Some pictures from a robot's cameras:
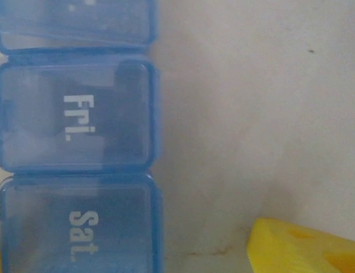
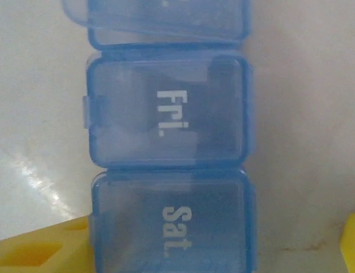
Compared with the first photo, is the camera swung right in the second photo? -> no
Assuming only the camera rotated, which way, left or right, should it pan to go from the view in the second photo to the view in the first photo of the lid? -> right
